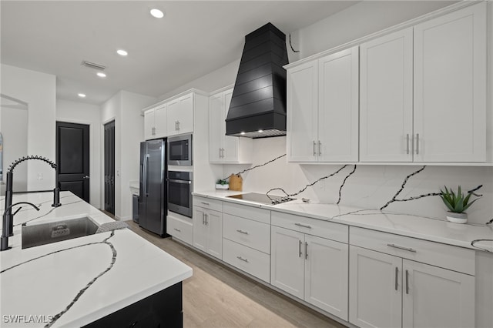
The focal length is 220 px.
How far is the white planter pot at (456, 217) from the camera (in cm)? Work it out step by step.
Edges: (446, 216), (467, 218)
Actual size ≈ 15.9 cm
Size in pixels = √((467 − 446)² + (218 − 216)²) = 21 px
Distance from the camera = focal length × actual size / size in pixels = 220 × 15.9 / 21 = 166.6 cm
